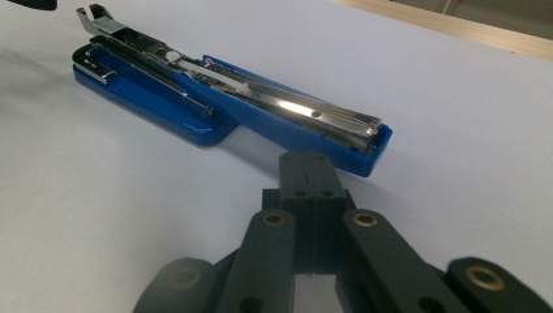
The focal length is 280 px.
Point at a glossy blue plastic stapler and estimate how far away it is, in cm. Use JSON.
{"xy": [200, 95], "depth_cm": 15.3}
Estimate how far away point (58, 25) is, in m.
0.255
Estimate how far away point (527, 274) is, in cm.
11.6
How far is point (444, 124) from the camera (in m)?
0.175
